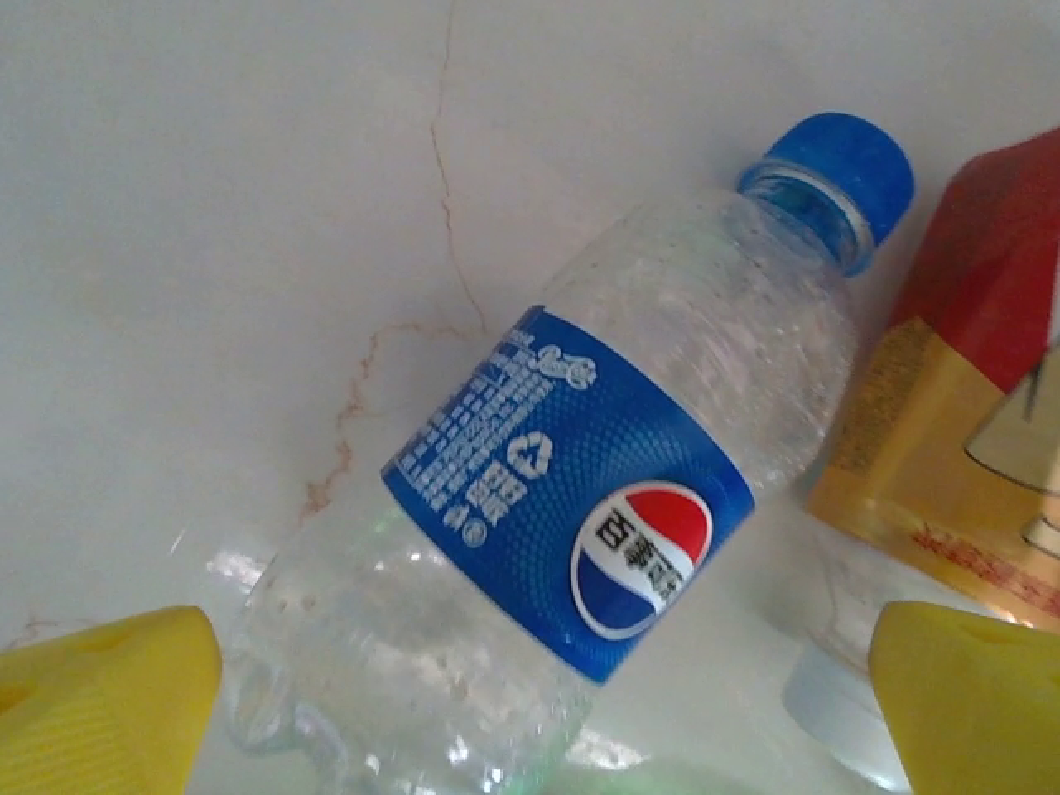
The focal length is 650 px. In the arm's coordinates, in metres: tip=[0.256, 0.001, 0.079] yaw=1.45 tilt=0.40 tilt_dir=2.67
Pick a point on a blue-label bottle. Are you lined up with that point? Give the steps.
Blue-label bottle: at (580, 549)
Going straight down, the gripper lands at: (537, 627)
Offset right in the image ≈ 0.007 m
Offset up in the image ≈ 0.012 m
Image right, in the arm's axes = (cos(yaw), sin(yaw)) = (cos(1.45), sin(1.45)) = (0.121, 0.993)
Image up, in the arm's axes = (-sin(yaw), cos(yaw)) = (-0.993, 0.121)
Move = offset right · image right + offset up · image up = 0.007 · (0.121, 0.993) + 0.012 · (-0.993, 0.121) = (-0.011, 0.008) m
Target = tip + move = (0.256, 0.001) + (-0.011, 0.008) = (0.245, 0.009) m
Distance to move = √((-0.011)² + 0.008²) = 0.014 m
Lined up (within 0.02 m)? 0.014 < 0.02, so yes
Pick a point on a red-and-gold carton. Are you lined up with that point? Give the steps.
Red-and-gold carton: at (961, 366)
Going straight down, the gripper lands at: (537, 627)
Offset right in the image ≈ 0.081 m
Offset up in the image ≈ 0.036 m
Image right, in the arm's axes = (cos(yaw), sin(yaw)) = (cos(1.45), sin(1.45)) = (0.121, 0.993)
Image up, in the arm's axes = (-sin(yaw), cos(yaw)) = (-0.993, 0.121)
Move = offset right · image right + offset up · image up = 0.081 · (0.121, 0.993) + 0.036 · (-0.993, 0.121) = (-0.026, 0.085) m
Target = tip + move = (0.256, 0.001) + (-0.026, 0.085) = (0.230, 0.086) m
Distance to move = √((-0.026)² + 0.085²) = 0.089 m
Lined up (within 0.02 m)? 0.089 ≥ 0.02, so no
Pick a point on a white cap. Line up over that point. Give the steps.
White cap: at (828, 717)
Going straight down, the gripper lands at: (537, 627)
Offset right in the image ≈ 0.063 m
Offset up in the image ≈ -0.034 m
Image right, in the arm's axes = (cos(yaw), sin(yaw)) = (cos(1.45), sin(1.45)) = (0.121, 0.993)
Image up, in the arm's axes = (-sin(yaw), cos(yaw)) = (-0.993, 0.121)
Move = offset right · image right + offset up · image up = 0.063 · (0.121, 0.993) + (-0.034) · (-0.993, 0.121) = (0.041, 0.058) m
Target = tip + move = (0.256, 0.001) + (0.041, 0.058) = (0.297, 0.059) m
Distance to move = √(0.041² + 0.058²) = 0.071 m
Lined up before moving (within 0.02 m)? 0.071 ≥ 0.02, so no
